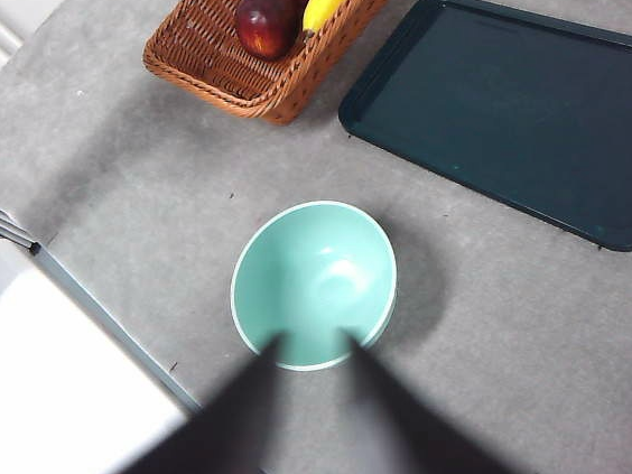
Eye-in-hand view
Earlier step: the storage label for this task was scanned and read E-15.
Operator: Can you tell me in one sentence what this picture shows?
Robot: A gripper's two blurry dark fingers reach toward a mint-green bowl on a grey surface, with a wicker basket of fruit and a dark tray nearby.
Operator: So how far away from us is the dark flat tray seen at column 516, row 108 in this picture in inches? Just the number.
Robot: 15.7
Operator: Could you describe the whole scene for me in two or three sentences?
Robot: The camera looks down on a grey, slightly speckled surface with an empty mint-green bowl near the middle. A brown woven basket at the top holds a dark red round fruit and something yellow, and a dark rectangular tray lies at the upper right. A bright white object with a grey edge is at the lower left, and two blurred dark fingers come in from the bottom.
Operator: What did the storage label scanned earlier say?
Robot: It said E-15.
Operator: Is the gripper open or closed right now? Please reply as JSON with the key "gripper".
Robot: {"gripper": "open"}
